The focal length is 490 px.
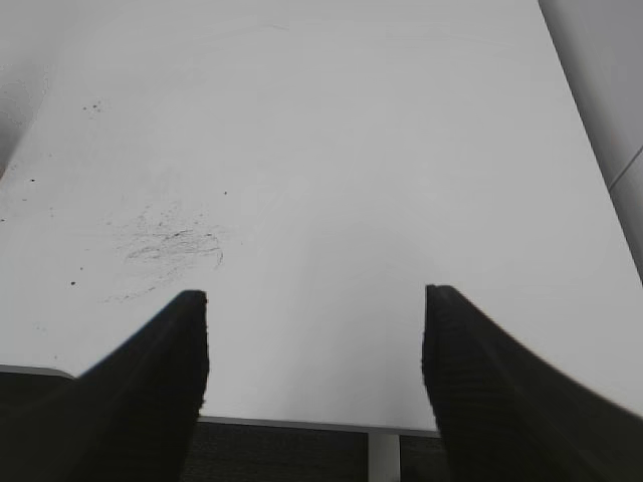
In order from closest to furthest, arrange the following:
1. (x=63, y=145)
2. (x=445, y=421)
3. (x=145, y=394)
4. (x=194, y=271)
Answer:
(x=145, y=394)
(x=445, y=421)
(x=194, y=271)
(x=63, y=145)

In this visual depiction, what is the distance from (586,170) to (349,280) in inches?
10.44

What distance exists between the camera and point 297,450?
1070 millimetres

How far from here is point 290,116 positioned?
0.499 meters

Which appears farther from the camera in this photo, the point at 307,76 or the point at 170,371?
the point at 307,76

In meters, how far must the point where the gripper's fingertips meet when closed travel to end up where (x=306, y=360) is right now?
0.246

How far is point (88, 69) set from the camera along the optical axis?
523 mm

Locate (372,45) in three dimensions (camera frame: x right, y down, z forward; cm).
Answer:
(5.6, -20.5, 57.4)

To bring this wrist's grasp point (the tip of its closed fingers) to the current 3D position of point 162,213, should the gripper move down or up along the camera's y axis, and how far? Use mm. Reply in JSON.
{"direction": "up", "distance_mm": 33}

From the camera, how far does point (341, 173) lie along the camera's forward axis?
0.460 m

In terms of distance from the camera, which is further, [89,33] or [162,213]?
[89,33]

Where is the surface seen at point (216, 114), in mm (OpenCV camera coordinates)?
(-108, -108, 495)

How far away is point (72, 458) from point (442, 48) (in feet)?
1.942

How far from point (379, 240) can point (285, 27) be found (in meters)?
0.311

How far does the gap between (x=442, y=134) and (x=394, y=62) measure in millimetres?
117

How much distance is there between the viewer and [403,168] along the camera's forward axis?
467mm

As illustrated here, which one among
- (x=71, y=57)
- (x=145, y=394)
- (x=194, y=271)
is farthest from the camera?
(x=71, y=57)

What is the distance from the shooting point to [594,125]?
54.8cm

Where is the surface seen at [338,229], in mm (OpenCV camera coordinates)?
(12, 6, 422)

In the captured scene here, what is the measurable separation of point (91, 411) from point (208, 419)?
28.7 cm

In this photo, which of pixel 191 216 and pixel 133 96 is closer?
pixel 191 216

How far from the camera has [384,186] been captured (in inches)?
17.82

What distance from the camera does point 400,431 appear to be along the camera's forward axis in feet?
1.104

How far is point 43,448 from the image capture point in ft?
0.203

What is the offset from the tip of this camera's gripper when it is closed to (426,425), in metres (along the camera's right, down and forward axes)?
(0.070, 0.111, 0.214)

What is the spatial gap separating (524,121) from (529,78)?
0.234 ft

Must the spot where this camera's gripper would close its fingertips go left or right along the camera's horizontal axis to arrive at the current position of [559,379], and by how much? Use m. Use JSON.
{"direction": "right", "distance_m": 0.039}
